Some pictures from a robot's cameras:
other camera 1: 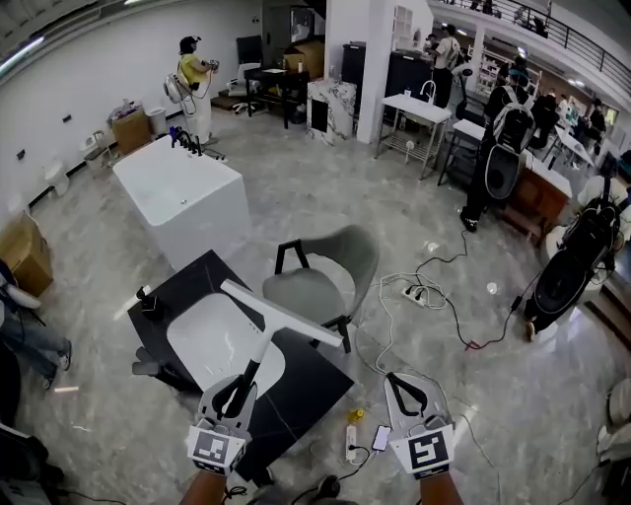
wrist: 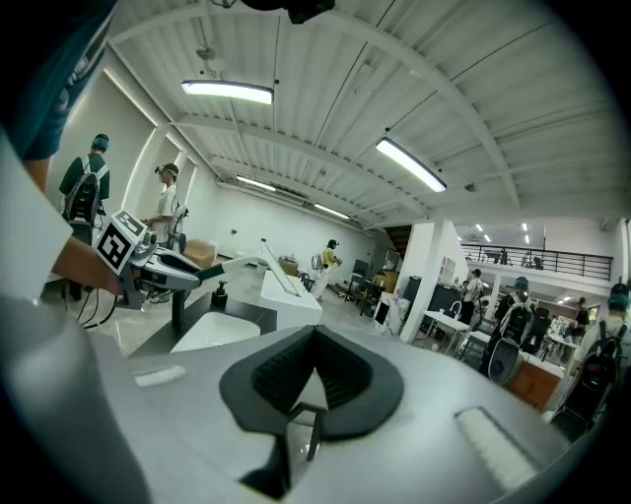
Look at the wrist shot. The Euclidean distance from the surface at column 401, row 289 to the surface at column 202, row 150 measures 6.2m.
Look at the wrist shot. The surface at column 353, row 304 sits 4.4m from the camera.
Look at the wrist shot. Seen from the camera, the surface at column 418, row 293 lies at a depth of 2.7m.
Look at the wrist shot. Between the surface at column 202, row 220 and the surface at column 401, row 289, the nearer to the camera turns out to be the surface at column 401, row 289.
